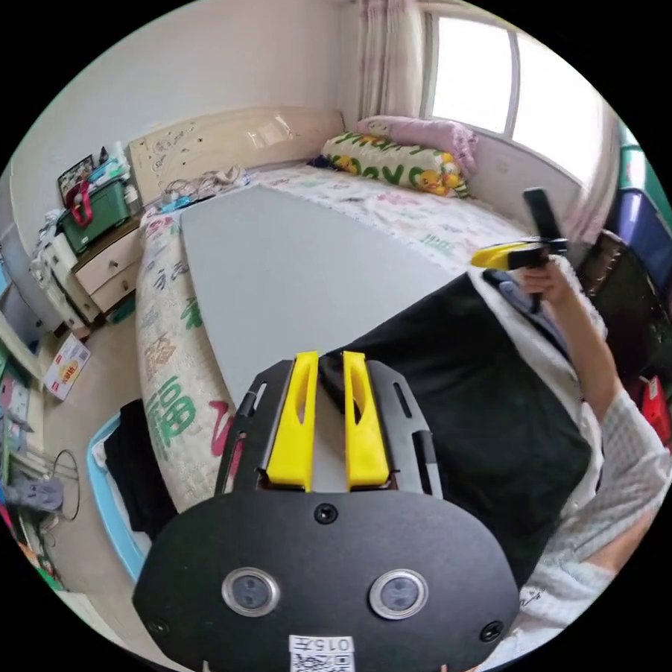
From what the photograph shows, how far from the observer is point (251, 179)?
1551 mm

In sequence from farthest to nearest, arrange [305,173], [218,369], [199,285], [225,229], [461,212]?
[305,173] → [461,212] → [225,229] → [199,285] → [218,369]

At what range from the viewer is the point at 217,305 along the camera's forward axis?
1.498 feet

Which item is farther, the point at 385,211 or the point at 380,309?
the point at 385,211

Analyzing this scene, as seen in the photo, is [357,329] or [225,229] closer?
[357,329]

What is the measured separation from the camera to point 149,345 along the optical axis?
0.422 m

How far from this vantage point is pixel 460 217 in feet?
3.496

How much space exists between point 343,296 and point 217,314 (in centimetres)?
29.6

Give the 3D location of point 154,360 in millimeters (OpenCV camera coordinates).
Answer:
(-436, 53, 387)

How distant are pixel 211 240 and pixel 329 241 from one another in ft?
1.602

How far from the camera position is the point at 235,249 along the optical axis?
0.635m

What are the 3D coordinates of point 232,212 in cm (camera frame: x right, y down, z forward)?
(-54.7, -66.6, 93.1)

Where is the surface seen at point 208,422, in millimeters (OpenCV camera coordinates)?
(-216, 145, 297)

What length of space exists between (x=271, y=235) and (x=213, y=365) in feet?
1.757

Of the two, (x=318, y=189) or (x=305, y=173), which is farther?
(x=305, y=173)

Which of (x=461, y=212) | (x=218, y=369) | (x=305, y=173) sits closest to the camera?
(x=218, y=369)

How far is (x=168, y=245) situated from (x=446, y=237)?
4.245 ft

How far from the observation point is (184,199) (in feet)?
4.131

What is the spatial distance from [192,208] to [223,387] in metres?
1.531

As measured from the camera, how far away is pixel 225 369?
1.133ft

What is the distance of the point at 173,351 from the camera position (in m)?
0.398

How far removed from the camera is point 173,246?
75.8cm

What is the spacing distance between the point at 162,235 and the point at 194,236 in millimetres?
393
